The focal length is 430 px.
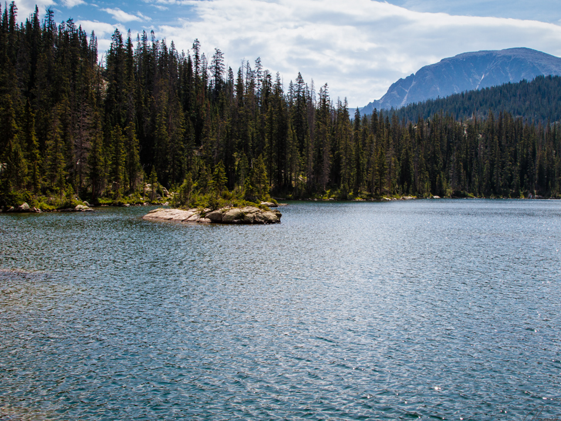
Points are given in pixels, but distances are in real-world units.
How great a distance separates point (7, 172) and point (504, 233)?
73466 mm

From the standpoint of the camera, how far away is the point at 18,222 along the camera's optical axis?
52.8 m

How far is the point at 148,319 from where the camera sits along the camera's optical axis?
17.3 meters

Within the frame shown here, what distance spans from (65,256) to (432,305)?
2543 cm

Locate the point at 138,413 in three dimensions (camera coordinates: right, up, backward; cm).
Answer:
(-339, -485, -1021)

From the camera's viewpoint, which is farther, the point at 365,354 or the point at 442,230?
the point at 442,230

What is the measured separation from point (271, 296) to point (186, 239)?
21843mm

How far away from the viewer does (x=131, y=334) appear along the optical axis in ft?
50.7

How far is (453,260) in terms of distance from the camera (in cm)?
3070

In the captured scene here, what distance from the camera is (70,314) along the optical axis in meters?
17.8

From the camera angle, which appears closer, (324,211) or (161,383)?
(161,383)

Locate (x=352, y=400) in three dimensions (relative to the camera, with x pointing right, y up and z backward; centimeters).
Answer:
(187, -488, -1083)

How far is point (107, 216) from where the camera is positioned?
2528 inches

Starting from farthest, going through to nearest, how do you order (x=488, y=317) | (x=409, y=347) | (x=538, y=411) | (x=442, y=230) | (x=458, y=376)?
(x=442, y=230)
(x=488, y=317)
(x=409, y=347)
(x=458, y=376)
(x=538, y=411)

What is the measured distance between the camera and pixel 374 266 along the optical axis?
2840cm

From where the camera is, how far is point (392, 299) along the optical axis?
20225 millimetres

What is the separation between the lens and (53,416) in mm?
10030

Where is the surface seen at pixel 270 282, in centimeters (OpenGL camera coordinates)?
(-54, -407, -2404)

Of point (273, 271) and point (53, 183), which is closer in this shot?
point (273, 271)

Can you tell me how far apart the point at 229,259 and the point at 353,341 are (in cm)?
1713

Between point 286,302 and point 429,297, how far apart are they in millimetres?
7098

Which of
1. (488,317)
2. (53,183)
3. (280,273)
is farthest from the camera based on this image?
(53,183)

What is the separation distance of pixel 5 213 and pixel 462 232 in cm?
6577
